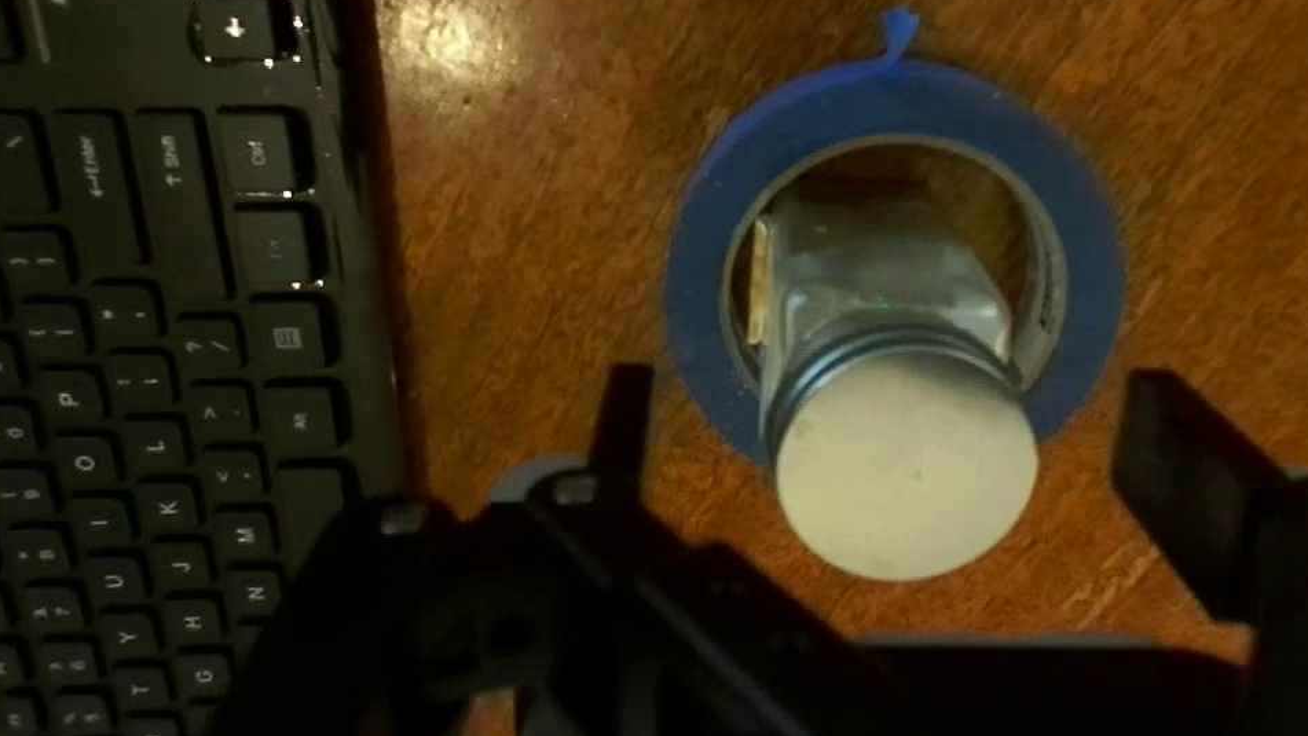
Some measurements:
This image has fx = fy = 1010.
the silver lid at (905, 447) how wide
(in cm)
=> 4.2 cm
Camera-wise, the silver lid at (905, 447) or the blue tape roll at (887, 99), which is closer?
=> the silver lid
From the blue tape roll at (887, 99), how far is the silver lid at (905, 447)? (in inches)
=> 3.6 in
